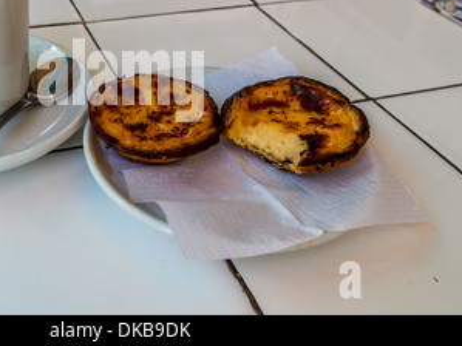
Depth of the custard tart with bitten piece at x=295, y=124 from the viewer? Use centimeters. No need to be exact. ~42cm.
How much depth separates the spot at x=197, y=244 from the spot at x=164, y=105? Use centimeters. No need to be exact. ~6cm.
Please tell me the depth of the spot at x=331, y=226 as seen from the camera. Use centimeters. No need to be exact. ~38cm.
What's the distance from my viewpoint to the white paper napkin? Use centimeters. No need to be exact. ~40cm.
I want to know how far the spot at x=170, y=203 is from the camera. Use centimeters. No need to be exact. ~38cm.
